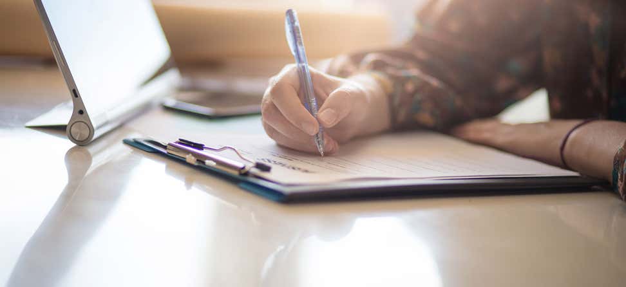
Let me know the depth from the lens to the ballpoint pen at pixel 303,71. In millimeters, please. 525 mm
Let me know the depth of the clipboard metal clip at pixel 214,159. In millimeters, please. 475 mm
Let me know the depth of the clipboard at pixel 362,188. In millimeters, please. 436 mm
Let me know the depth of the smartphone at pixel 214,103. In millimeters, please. 792 mm
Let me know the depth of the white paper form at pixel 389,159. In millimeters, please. 518 mm
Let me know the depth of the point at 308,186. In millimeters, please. 427 mm
